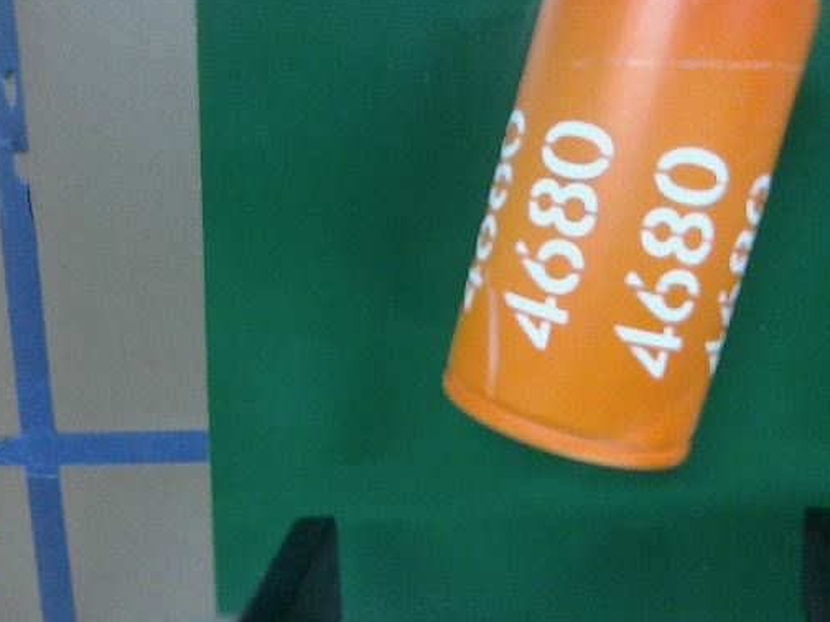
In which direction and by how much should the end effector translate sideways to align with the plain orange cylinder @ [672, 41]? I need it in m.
right 0.013 m
